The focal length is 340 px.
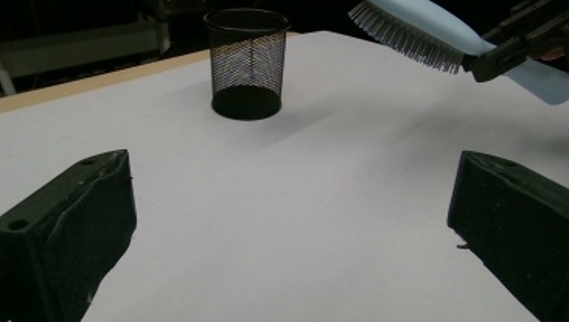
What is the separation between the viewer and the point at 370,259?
0.229 metres

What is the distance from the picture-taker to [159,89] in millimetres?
428

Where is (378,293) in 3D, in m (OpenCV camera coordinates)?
(0.057, 0.081, 0.207)

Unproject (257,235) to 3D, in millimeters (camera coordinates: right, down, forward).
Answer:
(-19, 53, 238)

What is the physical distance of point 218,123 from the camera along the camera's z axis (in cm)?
36.5

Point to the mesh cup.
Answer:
[246, 63]

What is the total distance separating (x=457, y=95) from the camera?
47.7 centimetres

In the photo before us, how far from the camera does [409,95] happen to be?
46.4cm

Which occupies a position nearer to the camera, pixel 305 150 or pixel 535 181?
pixel 535 181

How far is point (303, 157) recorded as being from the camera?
32.2cm

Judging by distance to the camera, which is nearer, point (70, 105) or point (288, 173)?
point (288, 173)

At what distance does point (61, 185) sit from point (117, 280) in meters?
0.157

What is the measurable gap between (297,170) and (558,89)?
25.0cm

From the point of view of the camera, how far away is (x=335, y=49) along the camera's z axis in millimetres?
620

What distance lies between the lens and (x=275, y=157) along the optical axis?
0.319 metres

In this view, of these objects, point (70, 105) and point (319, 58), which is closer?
point (70, 105)

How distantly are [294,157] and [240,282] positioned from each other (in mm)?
144

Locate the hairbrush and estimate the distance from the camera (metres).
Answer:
[437, 36], 0.288 metres

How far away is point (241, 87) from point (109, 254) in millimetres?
291
